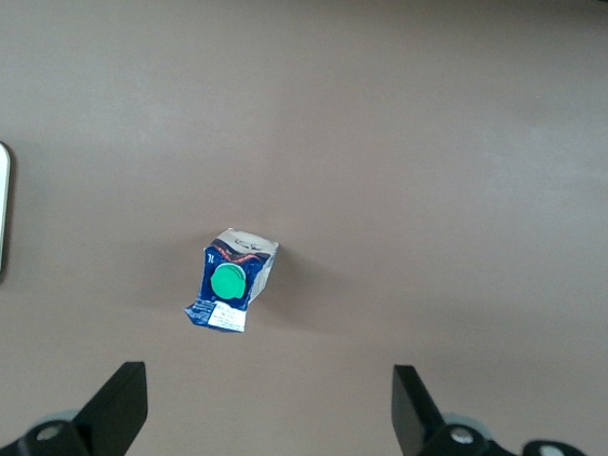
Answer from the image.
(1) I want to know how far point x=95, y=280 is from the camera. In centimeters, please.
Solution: That's 60.2 cm.
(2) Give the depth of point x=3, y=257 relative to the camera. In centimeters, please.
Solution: 60.0 cm or so.
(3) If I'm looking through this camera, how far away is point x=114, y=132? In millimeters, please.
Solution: 584 mm, roughly.
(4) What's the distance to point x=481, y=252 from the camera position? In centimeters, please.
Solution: Roughly 59.1 cm.
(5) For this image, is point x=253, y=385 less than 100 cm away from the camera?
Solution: yes
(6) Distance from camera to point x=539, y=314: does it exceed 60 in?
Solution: no
